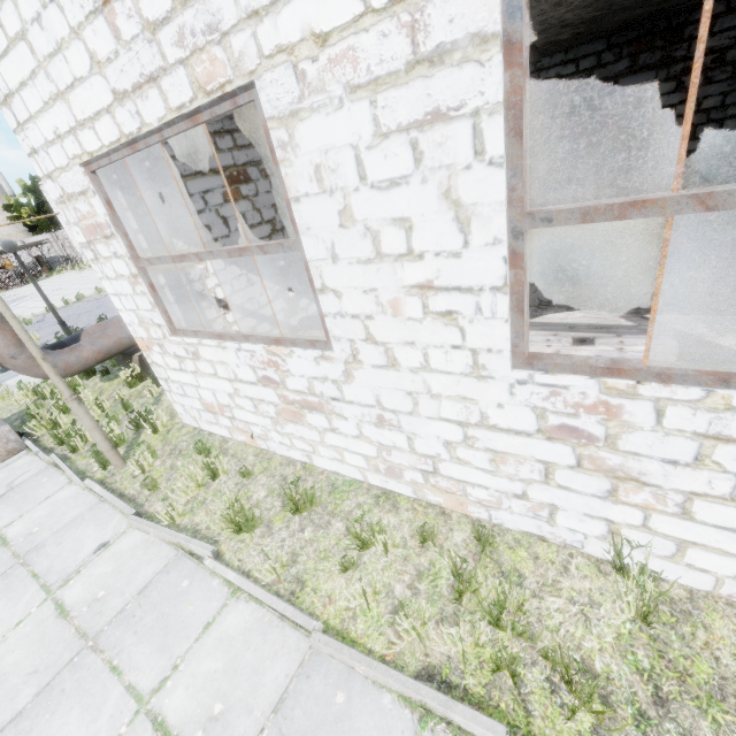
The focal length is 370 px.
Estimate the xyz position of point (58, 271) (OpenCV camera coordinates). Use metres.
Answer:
(-30.63, -9.49, 36.38)

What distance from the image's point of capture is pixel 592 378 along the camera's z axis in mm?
2369

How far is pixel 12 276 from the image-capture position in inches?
1329

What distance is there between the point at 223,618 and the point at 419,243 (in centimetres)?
366

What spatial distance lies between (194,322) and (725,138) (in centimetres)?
1128

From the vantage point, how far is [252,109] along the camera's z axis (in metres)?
6.21

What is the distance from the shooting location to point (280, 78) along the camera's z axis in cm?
238

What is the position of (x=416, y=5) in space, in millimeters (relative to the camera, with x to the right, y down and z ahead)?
(243, -1806, 1832)

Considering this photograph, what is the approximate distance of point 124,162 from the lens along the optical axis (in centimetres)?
511

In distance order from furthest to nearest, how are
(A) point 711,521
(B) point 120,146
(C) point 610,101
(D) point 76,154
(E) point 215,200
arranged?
1. (C) point 610,101
2. (E) point 215,200
3. (D) point 76,154
4. (B) point 120,146
5. (A) point 711,521

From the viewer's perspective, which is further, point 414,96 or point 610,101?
point 610,101

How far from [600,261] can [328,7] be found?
7708 millimetres

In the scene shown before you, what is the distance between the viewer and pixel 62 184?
4.43 meters

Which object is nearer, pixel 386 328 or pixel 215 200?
pixel 386 328

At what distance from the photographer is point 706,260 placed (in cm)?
505

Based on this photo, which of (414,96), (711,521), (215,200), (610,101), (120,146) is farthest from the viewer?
(610,101)

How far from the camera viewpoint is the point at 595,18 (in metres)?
5.81

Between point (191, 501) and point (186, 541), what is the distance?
791mm

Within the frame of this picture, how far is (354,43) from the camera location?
2059mm

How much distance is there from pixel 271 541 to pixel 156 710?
1.50 metres

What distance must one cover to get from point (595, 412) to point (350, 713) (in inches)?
107

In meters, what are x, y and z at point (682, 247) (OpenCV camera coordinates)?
(4.57, -1.75, 5.34)

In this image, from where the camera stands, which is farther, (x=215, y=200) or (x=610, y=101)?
(x=610, y=101)
